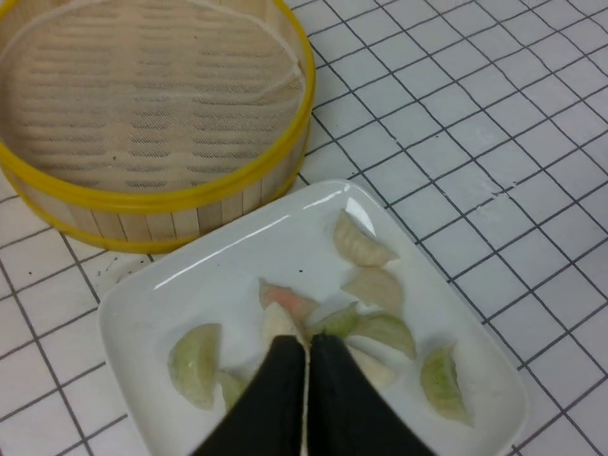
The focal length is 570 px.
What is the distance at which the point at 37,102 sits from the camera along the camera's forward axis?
0.41 metres

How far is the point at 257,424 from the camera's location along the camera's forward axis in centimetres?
8.1

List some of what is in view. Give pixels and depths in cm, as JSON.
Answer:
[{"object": "basket", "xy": [142, 201], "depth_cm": 36.6}, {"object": "green dumplings", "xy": [195, 365], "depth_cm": 35.9}, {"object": "plate", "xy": [218, 278], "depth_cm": 40.6}]

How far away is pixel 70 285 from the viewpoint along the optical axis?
1.325 feet

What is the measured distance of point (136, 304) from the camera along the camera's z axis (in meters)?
0.39

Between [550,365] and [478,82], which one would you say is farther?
[478,82]

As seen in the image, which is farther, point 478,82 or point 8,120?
point 478,82

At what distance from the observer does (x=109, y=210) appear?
0.37 m

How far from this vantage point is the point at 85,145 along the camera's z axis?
0.40 meters

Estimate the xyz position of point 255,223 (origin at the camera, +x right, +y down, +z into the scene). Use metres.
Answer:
(-0.036, -0.004, 0.422)

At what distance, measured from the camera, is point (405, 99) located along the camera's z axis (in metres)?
0.52

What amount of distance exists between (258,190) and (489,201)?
199mm

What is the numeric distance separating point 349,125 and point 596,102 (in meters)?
0.26

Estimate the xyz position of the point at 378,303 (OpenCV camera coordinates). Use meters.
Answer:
(0.053, 0.054, 0.411)

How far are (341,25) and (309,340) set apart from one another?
0.32 metres

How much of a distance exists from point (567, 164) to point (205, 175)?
323mm

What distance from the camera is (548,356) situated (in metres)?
0.41
